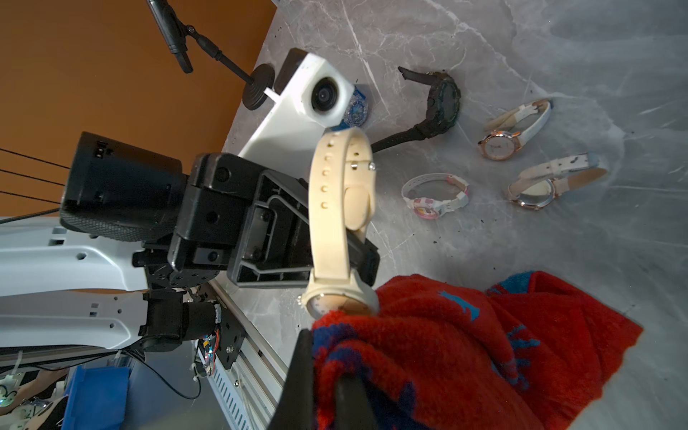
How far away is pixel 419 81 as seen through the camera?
0.318 meters

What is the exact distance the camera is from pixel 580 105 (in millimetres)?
225

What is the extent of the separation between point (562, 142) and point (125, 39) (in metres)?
0.774

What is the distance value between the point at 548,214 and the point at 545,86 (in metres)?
0.126

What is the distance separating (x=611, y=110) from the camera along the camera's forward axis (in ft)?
0.694

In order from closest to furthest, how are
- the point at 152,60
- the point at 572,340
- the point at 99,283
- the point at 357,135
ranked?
the point at 357,135
the point at 572,340
the point at 99,283
the point at 152,60

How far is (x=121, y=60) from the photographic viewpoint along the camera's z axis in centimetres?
51.7

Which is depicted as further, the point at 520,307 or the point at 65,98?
the point at 65,98

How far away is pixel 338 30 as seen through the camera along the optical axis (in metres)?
0.480

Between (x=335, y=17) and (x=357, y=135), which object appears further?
(x=335, y=17)

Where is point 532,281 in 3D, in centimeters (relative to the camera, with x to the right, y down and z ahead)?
(16.7, 5.7, 20.6)

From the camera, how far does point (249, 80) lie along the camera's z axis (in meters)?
0.598

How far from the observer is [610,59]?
22.0 centimetres

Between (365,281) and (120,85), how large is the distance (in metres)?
0.699

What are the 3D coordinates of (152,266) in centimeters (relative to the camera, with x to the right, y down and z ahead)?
(-16.9, 4.8, 22.2)

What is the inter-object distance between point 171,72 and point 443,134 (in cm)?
63.7

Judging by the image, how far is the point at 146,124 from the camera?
1.867 ft
